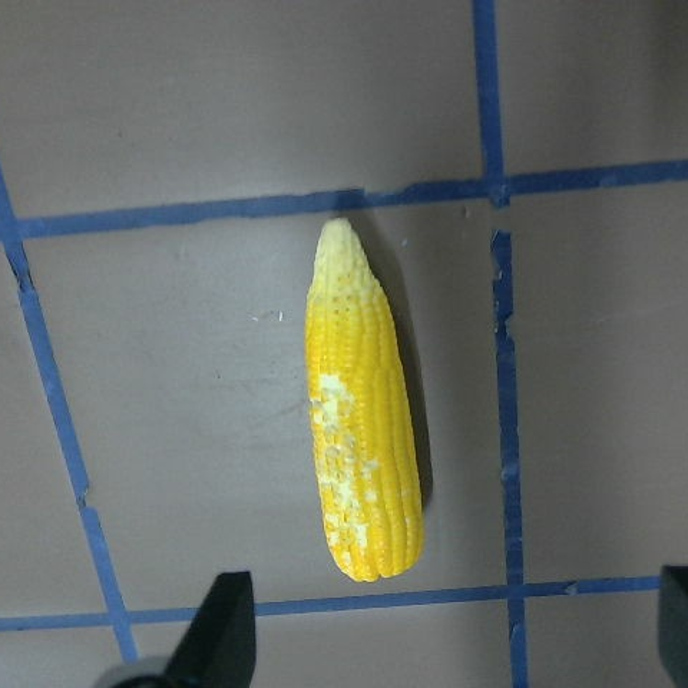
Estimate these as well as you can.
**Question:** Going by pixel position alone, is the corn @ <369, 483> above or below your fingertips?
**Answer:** Above.

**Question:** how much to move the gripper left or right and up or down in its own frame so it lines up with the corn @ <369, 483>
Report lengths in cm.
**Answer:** 2.8 cm to the left, 2.5 cm down.

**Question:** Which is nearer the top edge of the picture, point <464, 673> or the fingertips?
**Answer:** The fingertips.

